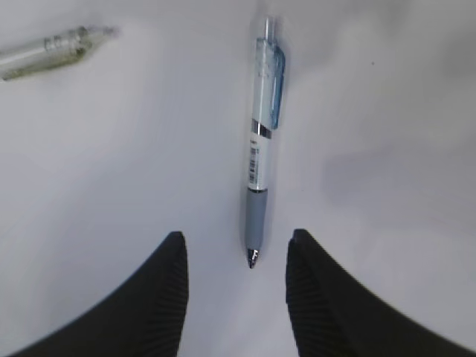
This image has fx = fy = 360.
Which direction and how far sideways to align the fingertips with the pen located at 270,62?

right: 2.0 centimeters

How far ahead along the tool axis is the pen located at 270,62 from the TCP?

9.4 centimeters

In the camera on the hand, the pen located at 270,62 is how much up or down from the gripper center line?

up: 4.3 centimeters

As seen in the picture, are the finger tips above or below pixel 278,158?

below

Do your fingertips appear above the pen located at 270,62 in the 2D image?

no

